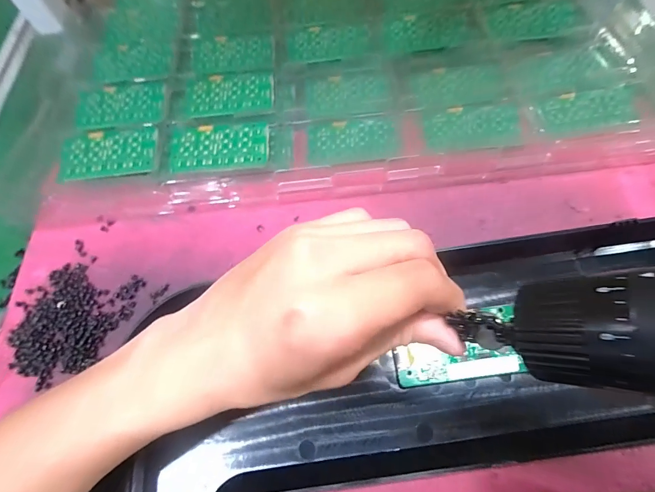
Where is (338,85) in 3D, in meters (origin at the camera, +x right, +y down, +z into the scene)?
(0.012, -0.177, 0.371)

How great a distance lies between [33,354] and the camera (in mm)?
265

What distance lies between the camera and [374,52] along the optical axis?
14.92 inches

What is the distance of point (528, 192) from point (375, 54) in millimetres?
223

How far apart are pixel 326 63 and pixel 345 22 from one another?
6.4 centimetres

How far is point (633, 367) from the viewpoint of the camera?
0.280ft

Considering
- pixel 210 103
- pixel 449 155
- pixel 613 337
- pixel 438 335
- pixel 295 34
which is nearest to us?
pixel 613 337

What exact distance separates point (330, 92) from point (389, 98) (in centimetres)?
6.4

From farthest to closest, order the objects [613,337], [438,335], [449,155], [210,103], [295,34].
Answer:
[295,34]
[210,103]
[449,155]
[438,335]
[613,337]

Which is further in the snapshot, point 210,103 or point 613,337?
point 210,103

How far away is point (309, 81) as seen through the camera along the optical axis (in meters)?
0.372

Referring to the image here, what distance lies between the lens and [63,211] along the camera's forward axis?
0.311m

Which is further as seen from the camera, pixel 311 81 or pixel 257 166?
pixel 311 81

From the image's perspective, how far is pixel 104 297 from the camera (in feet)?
0.939

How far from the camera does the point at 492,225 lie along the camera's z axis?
299 mm

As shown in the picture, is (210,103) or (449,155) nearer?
(449,155)

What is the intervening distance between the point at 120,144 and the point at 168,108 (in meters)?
0.063

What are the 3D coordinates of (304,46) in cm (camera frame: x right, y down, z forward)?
(-2.6, -22.8, 38.4)

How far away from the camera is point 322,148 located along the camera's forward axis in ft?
1.100

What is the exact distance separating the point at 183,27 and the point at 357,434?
1.558ft

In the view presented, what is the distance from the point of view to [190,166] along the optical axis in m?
0.317

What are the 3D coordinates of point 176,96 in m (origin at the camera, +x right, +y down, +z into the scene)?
(-0.158, -0.156, 0.353)

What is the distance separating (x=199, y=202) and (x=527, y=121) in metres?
0.325
